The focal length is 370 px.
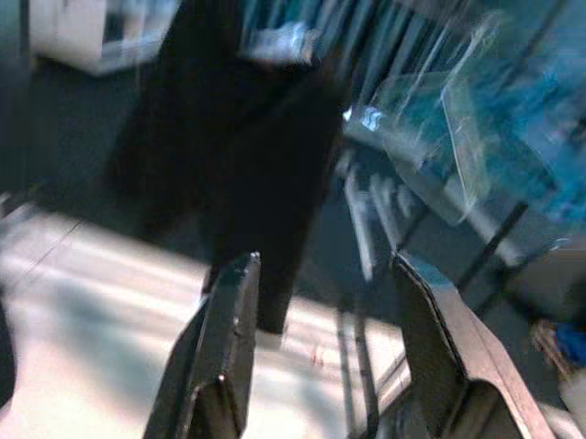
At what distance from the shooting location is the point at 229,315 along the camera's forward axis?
0.081m

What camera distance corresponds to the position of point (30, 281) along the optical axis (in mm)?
935

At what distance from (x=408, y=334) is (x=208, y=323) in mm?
52

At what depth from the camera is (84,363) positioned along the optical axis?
0.843 m

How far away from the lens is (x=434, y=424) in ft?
0.275

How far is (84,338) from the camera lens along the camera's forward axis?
2.888ft

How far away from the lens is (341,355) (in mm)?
1133

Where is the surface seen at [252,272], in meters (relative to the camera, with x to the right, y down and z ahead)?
(-0.011, 0.014, 0.102)

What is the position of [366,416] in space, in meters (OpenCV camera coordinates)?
(0.193, 0.522, 0.994)

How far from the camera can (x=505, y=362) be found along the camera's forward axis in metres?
0.071

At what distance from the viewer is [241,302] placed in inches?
3.41

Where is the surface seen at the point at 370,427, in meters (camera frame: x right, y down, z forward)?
(0.190, 0.510, 0.920)

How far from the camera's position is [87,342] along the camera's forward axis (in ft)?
2.874

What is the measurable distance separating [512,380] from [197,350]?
2.32 inches
